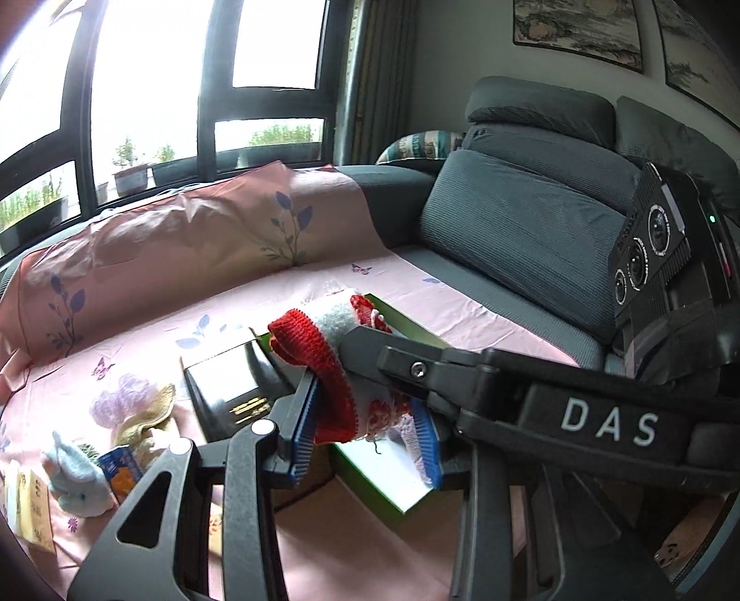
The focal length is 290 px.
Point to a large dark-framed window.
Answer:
[204,92]

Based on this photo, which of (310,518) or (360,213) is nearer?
(310,518)

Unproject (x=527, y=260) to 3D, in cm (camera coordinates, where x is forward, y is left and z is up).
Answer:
(63.5, -39.6, 10.7)

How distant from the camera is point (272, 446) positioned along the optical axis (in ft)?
0.228

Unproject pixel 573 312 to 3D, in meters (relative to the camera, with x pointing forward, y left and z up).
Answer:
(0.569, -0.500, -0.024)

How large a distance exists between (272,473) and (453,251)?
0.799m

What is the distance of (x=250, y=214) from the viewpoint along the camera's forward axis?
0.587 m

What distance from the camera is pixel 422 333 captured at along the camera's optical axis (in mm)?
384

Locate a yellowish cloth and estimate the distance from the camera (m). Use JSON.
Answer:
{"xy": [147, 417], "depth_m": 0.249}

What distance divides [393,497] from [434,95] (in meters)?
1.488

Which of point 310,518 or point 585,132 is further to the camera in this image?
point 585,132

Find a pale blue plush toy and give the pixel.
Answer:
[77,480]

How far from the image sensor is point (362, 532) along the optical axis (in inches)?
8.26

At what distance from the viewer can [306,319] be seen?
4.13 inches

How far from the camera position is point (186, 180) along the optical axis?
98.3cm

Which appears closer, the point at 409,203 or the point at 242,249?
the point at 242,249

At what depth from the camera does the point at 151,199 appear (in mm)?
489

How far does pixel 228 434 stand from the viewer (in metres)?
0.174

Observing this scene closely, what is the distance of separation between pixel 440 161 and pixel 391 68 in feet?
2.012

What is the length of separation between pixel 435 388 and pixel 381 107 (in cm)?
139.3

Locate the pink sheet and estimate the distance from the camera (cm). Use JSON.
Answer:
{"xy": [138, 333], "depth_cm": 40.4}

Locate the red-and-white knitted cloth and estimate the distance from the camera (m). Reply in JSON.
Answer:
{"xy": [319, 364], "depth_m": 0.096}

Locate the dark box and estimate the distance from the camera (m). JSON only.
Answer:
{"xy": [226, 383], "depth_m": 0.214}
